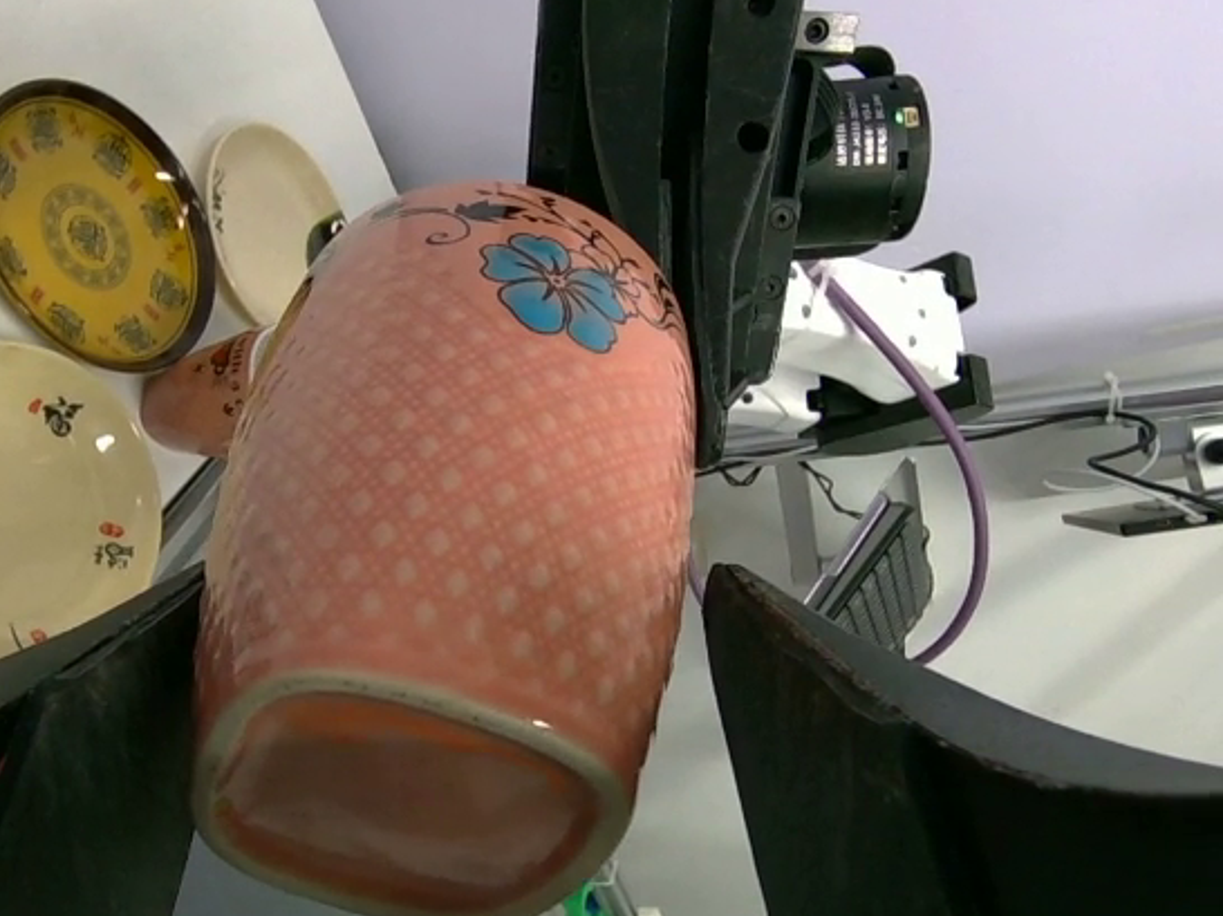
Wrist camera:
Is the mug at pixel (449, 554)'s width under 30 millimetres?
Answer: No
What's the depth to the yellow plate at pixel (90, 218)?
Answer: 461 millimetres
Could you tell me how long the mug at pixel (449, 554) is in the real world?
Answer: 115 millimetres
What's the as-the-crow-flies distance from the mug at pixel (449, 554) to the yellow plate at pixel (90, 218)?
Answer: 446 millimetres
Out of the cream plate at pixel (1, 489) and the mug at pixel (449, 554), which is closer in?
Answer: The mug
